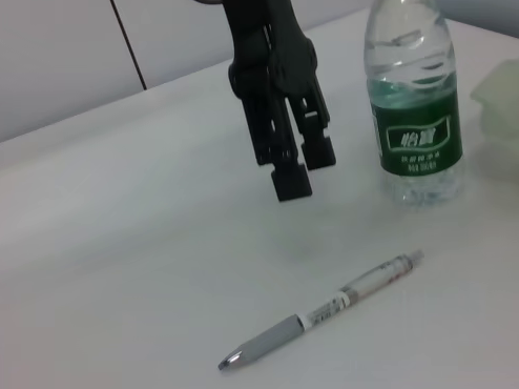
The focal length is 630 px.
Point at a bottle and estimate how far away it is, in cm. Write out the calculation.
Location: (414, 104)
Endpoints: (365, 83), (456, 75)
Apparent size = √((456 − 365)² + (83 − 75)²) = 91 px
Physical size ≈ 6.0 cm
Depth = focal length × physical size / apparent size = 630 × 6.0 / 91 = 41.5 cm
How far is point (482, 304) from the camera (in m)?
0.373
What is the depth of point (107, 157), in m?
0.701
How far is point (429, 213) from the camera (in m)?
0.463
